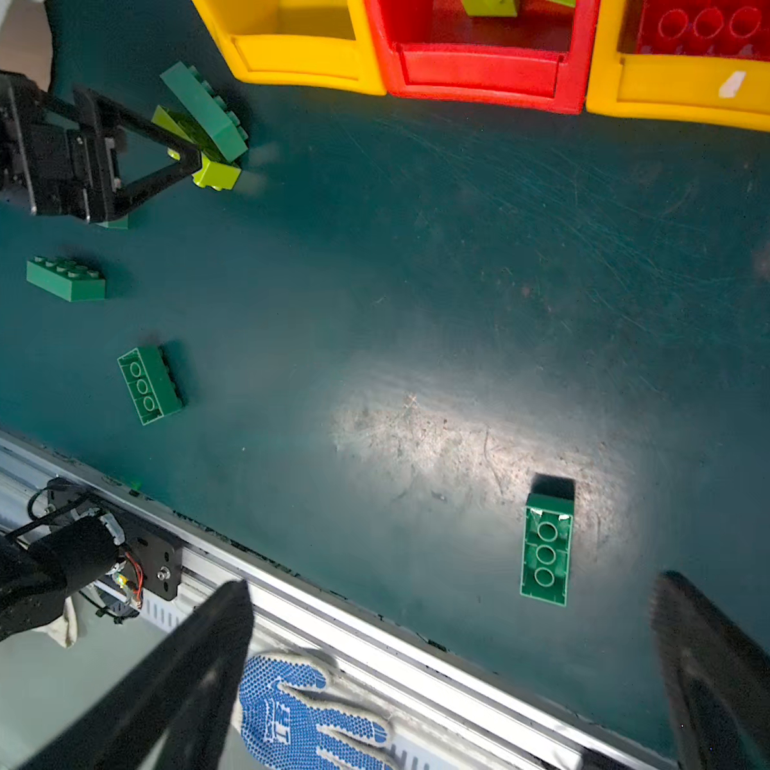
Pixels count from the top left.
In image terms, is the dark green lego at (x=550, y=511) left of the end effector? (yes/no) No.
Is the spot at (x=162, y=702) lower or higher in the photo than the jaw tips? Lower.
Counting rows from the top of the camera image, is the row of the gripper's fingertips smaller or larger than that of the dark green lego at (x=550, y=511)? Larger.
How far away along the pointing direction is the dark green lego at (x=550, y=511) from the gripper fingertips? About 0.147 m.
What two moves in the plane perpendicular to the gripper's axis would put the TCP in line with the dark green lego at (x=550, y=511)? Right 0.078 m, down 0.124 m.
